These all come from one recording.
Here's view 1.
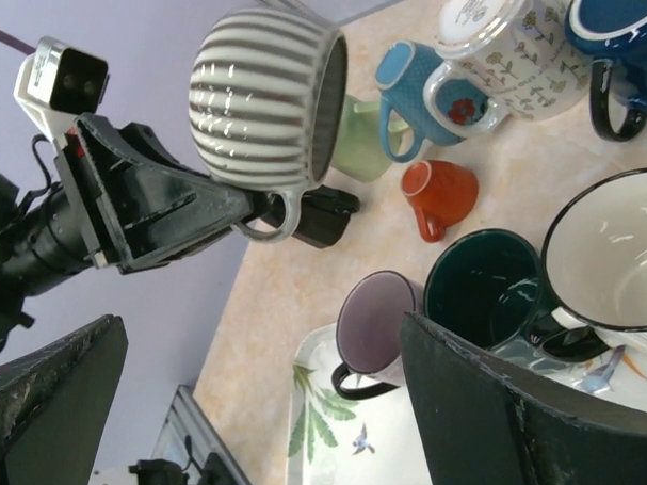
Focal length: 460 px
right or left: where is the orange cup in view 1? Right
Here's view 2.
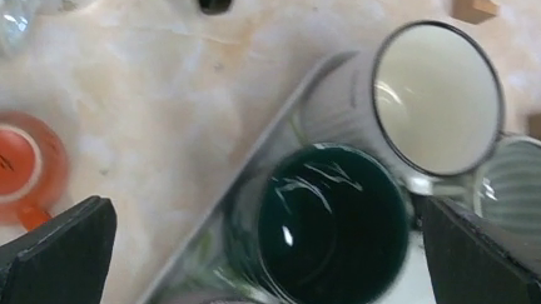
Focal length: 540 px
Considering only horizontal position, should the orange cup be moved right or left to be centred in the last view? Right
